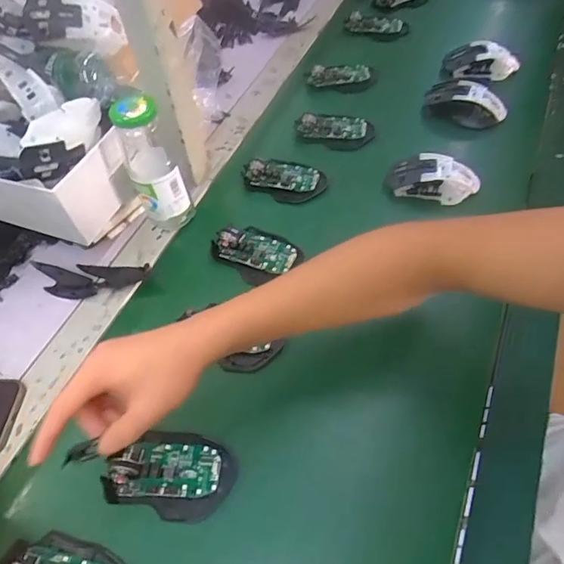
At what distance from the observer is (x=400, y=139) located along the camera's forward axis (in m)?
0.678

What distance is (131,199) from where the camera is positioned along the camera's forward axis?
0.608 meters

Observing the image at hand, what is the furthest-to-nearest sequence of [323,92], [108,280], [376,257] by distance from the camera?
[323,92] → [108,280] → [376,257]

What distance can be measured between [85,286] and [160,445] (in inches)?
9.01

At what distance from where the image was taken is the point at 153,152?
0.570 metres

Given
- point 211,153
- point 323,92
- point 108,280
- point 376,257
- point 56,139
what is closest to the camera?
point 376,257

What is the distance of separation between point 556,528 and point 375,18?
836mm

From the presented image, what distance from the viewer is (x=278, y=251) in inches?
22.53

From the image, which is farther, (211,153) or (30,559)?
(211,153)

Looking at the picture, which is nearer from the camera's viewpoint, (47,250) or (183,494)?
(183,494)

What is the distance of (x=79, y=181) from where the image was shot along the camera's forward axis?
0.555 meters

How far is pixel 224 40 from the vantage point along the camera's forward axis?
2.984ft

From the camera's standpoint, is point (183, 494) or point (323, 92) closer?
point (183, 494)

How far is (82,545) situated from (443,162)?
56.2 cm

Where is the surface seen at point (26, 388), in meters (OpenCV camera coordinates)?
(-0.270, 0.113, 0.503)

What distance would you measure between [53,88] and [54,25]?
8.2 centimetres

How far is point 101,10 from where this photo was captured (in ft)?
1.869

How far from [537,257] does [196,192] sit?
1.447 ft

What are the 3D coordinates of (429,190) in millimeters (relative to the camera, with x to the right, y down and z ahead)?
(185, -115, 597)

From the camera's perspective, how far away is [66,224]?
0.532 m

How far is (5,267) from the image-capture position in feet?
1.946

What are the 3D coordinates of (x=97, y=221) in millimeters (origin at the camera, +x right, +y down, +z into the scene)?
(-236, -78, 608)

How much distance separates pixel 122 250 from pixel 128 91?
193 mm
